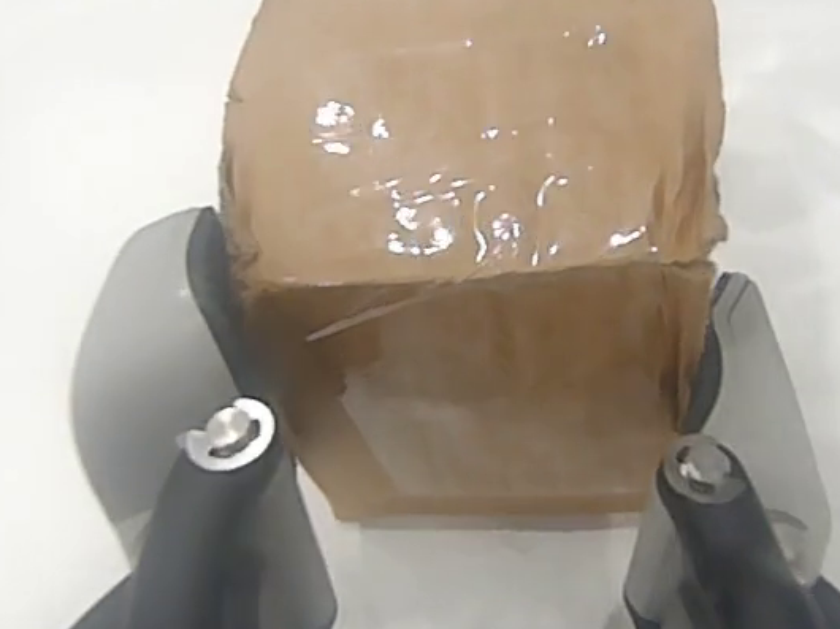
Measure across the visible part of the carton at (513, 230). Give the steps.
Physical span ≈ 6.8 cm
Endpoints: (227, 254), (722, 214)
Span in pixels = √((722 − 227)² + (254 − 214)²) = 497 px
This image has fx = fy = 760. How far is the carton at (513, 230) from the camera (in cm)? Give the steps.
Depth = focal length × physical span / span in pixels = 760 × 6.8 / 497 = 10.4 cm
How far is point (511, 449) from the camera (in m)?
0.125
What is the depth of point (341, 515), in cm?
15.2
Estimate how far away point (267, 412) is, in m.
0.093
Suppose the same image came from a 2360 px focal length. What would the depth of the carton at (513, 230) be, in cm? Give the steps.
Depth = focal length × physical span / span in pixels = 2360 × 6.8 / 497 = 32.3 cm
